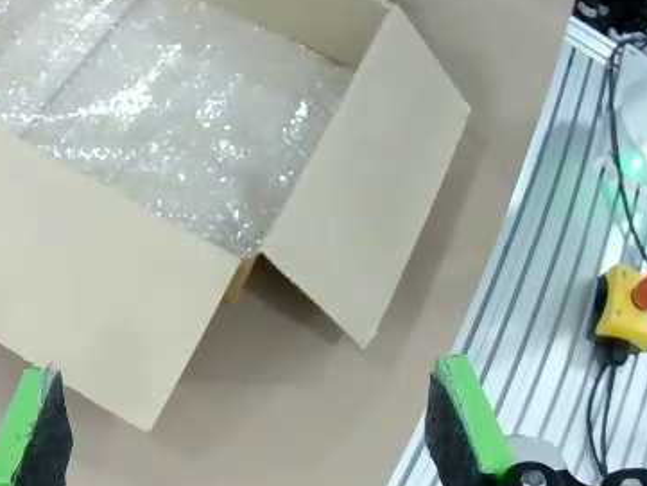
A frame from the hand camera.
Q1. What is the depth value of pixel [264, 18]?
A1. About 57.1 cm.

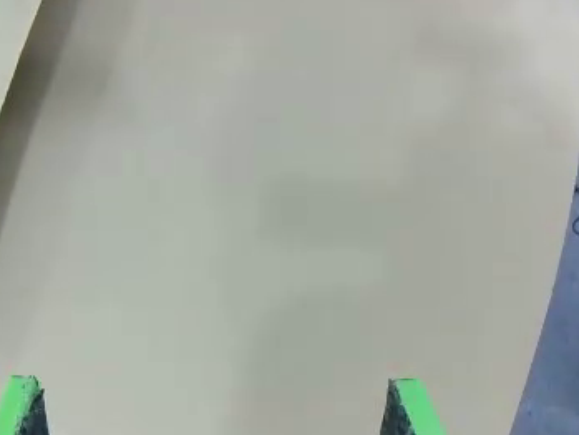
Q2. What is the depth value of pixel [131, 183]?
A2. About 35.7 cm.

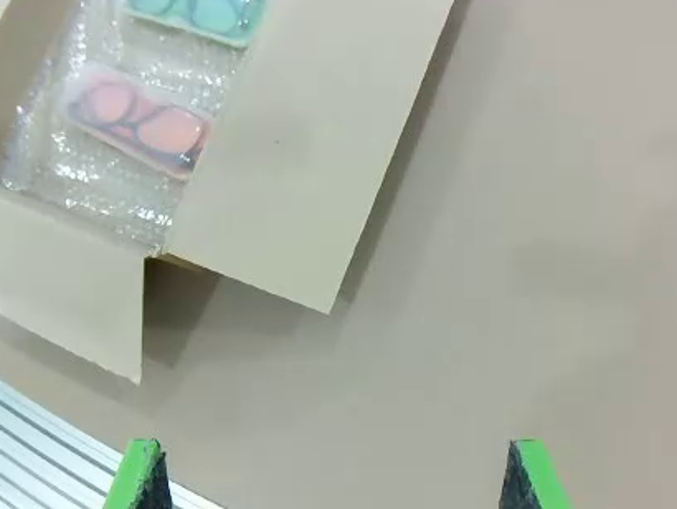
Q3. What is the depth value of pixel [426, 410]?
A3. About 45.6 cm.

